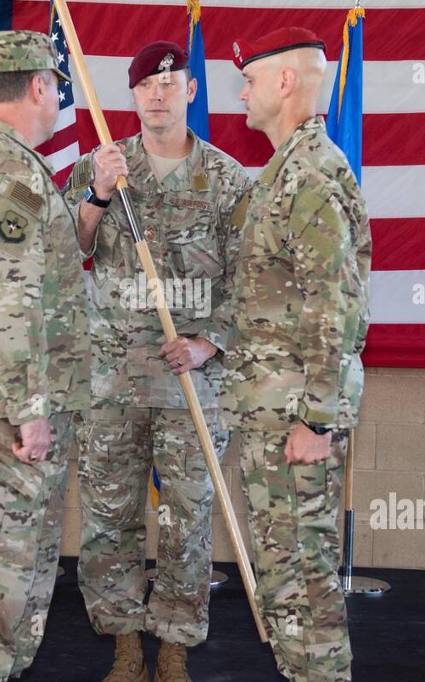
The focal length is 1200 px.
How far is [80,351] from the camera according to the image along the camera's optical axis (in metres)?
2.65

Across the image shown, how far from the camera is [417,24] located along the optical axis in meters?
4.97

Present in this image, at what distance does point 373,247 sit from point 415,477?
1.02 metres

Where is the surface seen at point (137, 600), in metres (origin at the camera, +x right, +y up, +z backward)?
(-0.20, -0.68, -3.14)

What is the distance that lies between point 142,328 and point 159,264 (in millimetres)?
174

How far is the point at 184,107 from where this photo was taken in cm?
314

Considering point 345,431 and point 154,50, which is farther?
point 154,50

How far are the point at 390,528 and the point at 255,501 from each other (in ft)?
9.17

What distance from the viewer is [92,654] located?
3.66 m

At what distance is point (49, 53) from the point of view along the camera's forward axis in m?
2.57

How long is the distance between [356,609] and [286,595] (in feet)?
6.47

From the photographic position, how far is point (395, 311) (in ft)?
16.4

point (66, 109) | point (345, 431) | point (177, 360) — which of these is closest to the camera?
point (345, 431)

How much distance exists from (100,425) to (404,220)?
89.4 inches

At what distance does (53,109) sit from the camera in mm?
2607

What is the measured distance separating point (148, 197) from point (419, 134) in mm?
2118

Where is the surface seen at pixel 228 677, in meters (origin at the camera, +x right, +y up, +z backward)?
(0.05, -0.96, -3.46)

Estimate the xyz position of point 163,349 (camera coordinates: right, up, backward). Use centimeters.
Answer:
(-12, -2, -304)

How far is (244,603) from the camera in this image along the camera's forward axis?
4506mm

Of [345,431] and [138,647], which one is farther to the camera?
[138,647]

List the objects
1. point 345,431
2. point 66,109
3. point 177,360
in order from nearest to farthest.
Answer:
point 345,431, point 177,360, point 66,109

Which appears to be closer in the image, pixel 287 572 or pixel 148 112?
pixel 287 572

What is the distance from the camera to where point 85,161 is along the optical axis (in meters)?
3.23
